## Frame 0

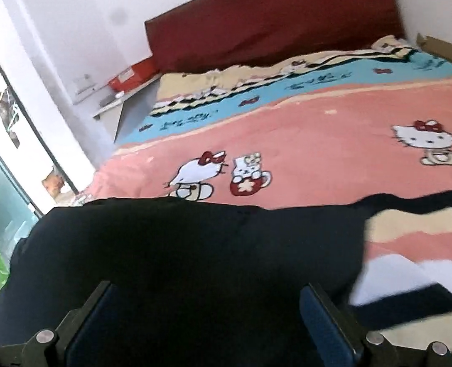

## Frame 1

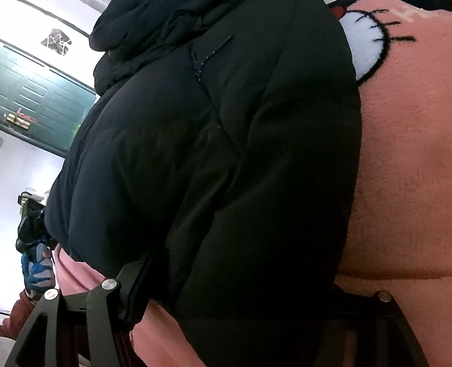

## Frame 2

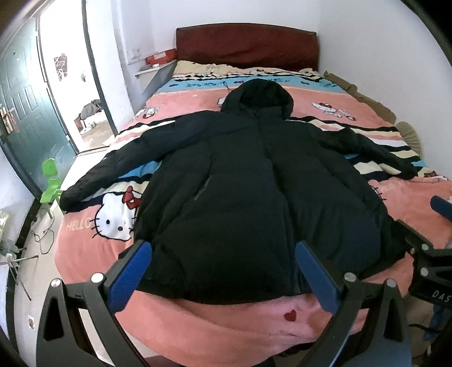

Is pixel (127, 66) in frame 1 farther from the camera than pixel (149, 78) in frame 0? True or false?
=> False.
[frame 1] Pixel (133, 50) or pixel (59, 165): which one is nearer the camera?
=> pixel (133, 50)
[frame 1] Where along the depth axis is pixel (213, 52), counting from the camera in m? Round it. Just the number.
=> 0.1
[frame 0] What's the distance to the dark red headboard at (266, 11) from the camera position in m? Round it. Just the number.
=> 1.1
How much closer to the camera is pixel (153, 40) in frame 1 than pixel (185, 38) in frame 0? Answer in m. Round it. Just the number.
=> 1.2
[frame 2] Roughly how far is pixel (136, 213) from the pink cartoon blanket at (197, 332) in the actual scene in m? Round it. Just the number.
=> 0.3
